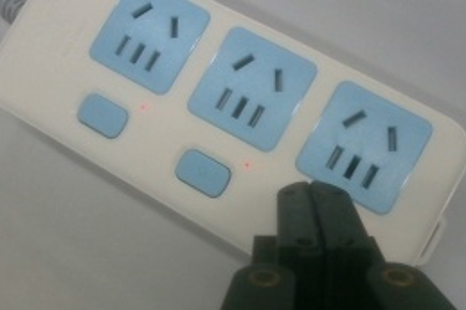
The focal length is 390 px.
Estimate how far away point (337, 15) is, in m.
0.161
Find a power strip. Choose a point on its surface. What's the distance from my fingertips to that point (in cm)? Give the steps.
Where the fingertips would meet: pixel (305, 210), depth ≈ 11.2 cm
Power strip: pixel (213, 110), depth ≈ 13.2 cm
Forward = object depth − fingertip depth = 13.2 − 11.2 = 2.0 cm
Right of the fingertips ≈ -2.9 cm
Down from the fingertips ≈ -3.2 cm
Straight-line distance = √(forward² + right² + down²) = √(2.0² + (-2.9)² + (-3.2)²) = 4.8 cm
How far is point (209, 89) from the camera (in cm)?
13.3
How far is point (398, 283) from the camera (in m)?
0.069
